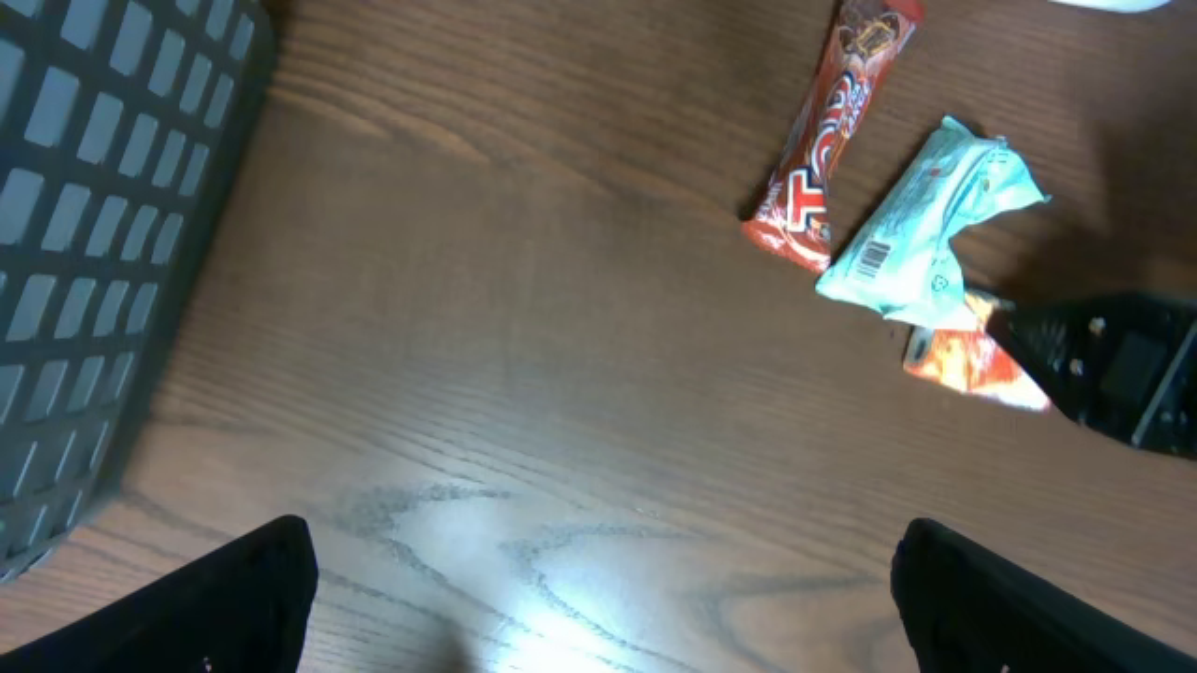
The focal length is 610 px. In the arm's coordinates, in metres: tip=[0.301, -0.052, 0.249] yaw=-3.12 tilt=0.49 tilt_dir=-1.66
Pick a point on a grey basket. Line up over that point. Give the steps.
Grey basket: at (131, 75)
Going straight down, the gripper lands at: (575, 406)
Offset right in the picture ≈ -0.177 m
Offset up in the picture ≈ 0.139 m
Picture right, in the arm's axes = (cos(yaw), sin(yaw)) = (cos(-3.12), sin(-3.12)) = (-1.000, -0.022)
Picture up, in the arm's axes = (-sin(yaw), cos(yaw)) = (0.022, -1.000)
Move = offset right × picture right + offset up × picture up = -0.177 × (-1.000, -0.022) + 0.139 × (0.022, -1.000) = (0.180, -0.135) m
New position = tip + move = (0.301, -0.052) + (0.180, -0.135) = (0.481, -0.187) m
Length of the move = √(0.180² + (-0.135)²) = 0.225 m
Lined up before the move (within 0.02 m)? 0.225 ≥ 0.02, so no
